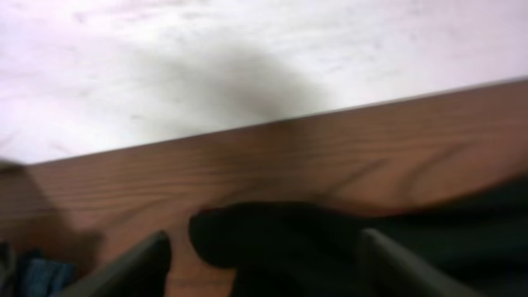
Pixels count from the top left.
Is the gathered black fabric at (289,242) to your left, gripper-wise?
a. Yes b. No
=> b
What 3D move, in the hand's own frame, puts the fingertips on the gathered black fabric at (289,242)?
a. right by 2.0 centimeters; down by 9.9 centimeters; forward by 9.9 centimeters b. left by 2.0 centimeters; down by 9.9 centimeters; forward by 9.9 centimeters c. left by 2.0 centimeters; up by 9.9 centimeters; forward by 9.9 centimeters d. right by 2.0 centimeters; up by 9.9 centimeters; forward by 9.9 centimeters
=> a
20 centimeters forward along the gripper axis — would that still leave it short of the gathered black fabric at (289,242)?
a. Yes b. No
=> b
